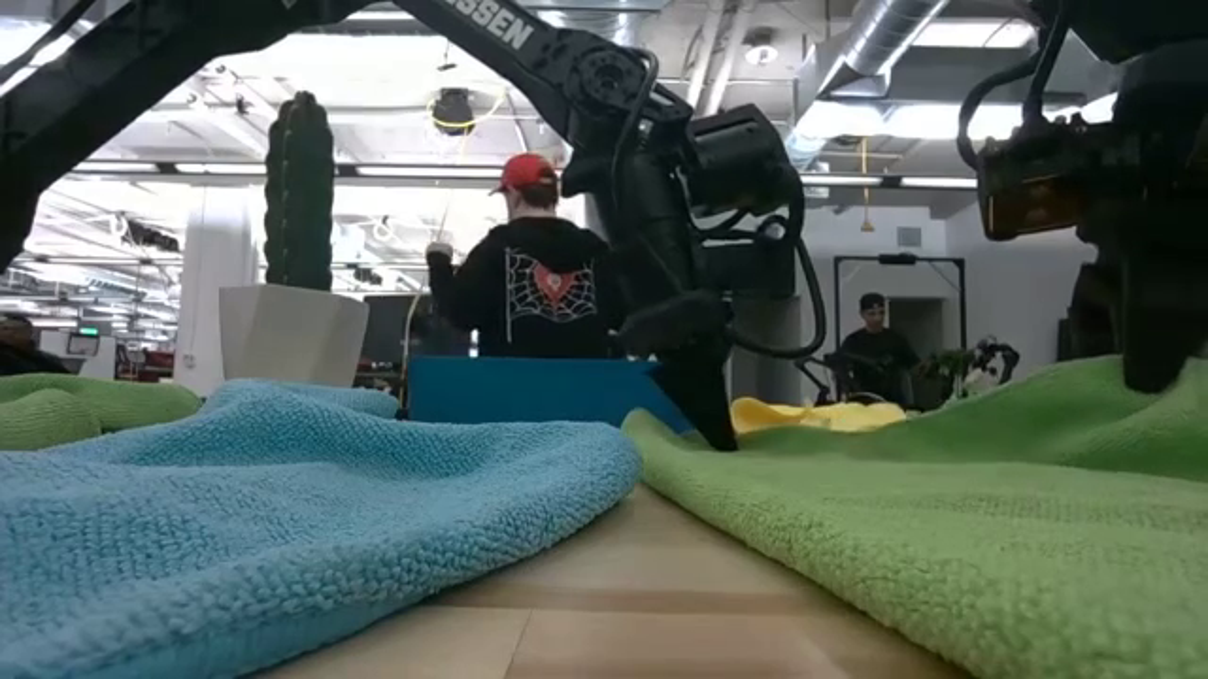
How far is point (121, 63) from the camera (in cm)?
38.1
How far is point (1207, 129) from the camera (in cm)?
22.5
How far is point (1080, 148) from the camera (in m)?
0.290
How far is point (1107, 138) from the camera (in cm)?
28.8
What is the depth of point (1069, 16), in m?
0.291
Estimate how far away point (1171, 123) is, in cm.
24.1
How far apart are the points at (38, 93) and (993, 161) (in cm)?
54.5
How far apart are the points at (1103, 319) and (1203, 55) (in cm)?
18.1
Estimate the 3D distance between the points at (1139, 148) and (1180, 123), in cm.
4.0
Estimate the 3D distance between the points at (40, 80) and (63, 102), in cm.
1.9
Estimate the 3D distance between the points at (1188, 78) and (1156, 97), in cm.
1.1
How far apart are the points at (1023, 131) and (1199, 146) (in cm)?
6.9
